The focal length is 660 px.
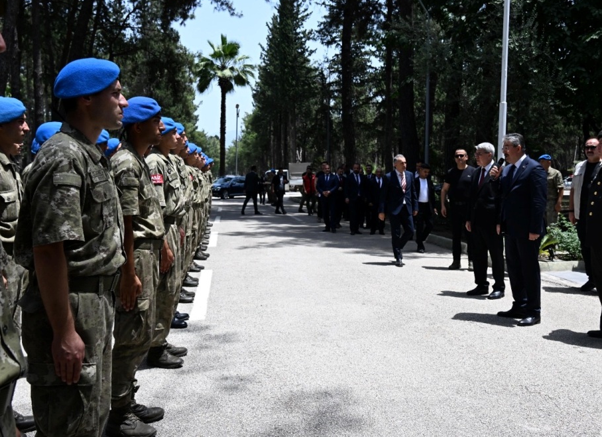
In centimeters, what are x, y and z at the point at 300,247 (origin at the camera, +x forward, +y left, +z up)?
(1472, 3, -65)

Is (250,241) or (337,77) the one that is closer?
(250,241)

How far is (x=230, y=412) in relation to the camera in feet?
14.9

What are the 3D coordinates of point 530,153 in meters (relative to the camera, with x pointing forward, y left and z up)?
(16.74, -5.80, 1.65)

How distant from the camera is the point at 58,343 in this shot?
2.50m

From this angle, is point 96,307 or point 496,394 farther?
point 496,394

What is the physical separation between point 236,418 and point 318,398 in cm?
68

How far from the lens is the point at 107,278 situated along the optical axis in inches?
113

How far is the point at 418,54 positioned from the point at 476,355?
44.1 ft

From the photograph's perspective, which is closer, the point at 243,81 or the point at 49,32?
the point at 49,32

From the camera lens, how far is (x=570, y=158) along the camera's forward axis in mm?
70884

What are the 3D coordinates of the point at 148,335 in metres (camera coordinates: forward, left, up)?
(4.05, 0.94, -0.72)

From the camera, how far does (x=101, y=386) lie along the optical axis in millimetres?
2778

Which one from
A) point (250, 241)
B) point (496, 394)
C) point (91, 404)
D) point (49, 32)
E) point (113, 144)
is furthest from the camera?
point (49, 32)

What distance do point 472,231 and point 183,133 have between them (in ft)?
13.8

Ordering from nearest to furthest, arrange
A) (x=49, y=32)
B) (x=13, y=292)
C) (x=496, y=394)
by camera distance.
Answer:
1. (x=13, y=292)
2. (x=496, y=394)
3. (x=49, y=32)

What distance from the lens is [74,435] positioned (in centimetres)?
268

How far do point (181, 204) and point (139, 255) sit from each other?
2.04m

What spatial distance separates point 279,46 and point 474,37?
137 feet

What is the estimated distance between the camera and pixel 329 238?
17.2m

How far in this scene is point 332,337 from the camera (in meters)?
6.55

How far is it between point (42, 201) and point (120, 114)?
0.67 m

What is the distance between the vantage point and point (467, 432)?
422 centimetres
